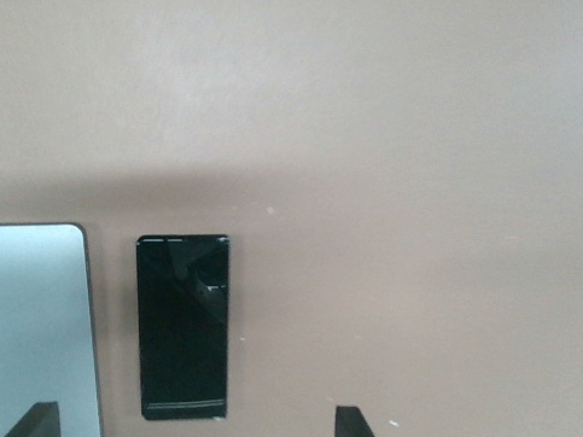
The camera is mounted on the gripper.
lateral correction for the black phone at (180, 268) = left
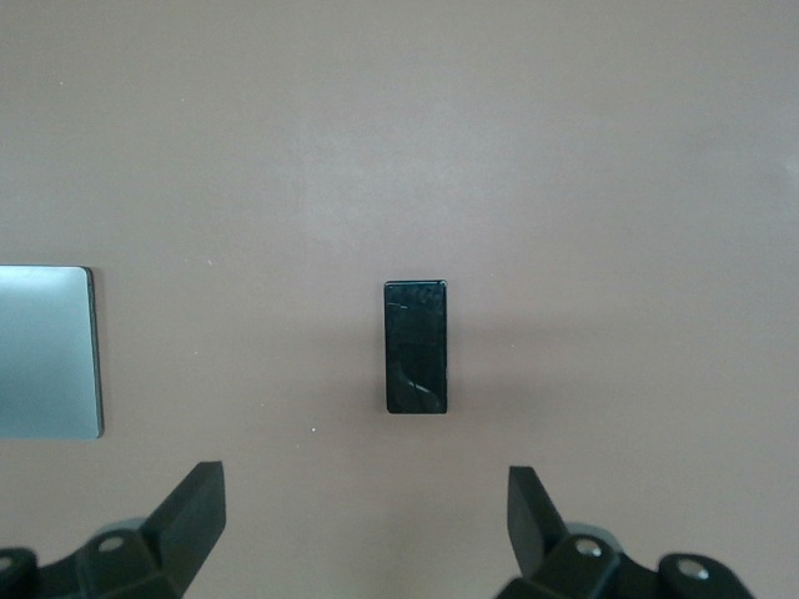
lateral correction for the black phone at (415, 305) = right
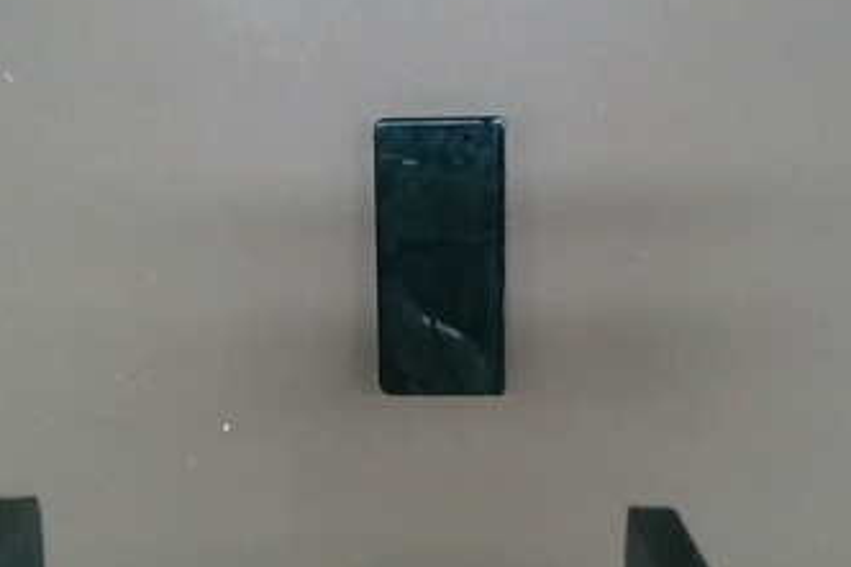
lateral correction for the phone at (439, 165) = right
